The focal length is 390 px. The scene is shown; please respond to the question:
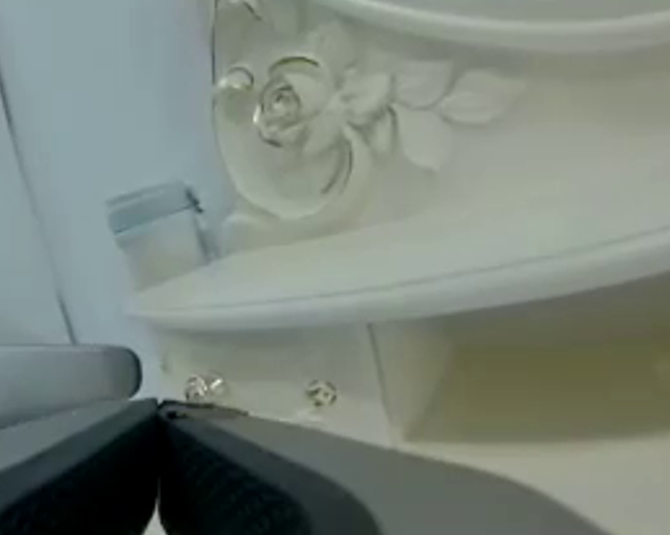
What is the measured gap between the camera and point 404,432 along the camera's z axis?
0.206m

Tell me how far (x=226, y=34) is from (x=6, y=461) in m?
0.314

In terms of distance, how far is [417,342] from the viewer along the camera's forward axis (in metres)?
0.197

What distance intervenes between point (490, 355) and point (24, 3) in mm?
898

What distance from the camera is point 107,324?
0.631 meters

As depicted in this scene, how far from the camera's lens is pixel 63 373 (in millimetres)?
125

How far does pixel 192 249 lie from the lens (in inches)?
13.74

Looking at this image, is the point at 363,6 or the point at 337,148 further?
the point at 337,148

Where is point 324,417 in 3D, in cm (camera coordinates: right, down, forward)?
(-0.2, 7.2, 19.5)

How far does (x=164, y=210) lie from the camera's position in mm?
327

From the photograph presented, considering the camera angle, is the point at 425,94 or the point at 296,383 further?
the point at 425,94

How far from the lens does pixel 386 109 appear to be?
0.249 meters

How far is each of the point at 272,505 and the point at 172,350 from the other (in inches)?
7.49

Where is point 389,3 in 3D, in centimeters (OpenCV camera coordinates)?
(4.2, -14.8, 20.9)

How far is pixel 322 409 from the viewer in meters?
0.193

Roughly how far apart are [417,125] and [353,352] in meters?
0.145

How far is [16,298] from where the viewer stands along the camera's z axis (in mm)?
638

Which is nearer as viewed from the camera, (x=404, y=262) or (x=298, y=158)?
(x=404, y=262)

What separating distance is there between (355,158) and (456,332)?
0.125m

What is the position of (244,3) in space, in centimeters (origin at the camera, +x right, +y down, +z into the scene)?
(-5.2, -19.3, 24.6)

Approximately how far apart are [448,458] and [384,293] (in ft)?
0.312

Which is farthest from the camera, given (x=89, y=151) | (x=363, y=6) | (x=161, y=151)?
(x=89, y=151)

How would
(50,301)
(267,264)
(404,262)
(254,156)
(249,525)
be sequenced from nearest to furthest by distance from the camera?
(249,525), (404,262), (267,264), (254,156), (50,301)
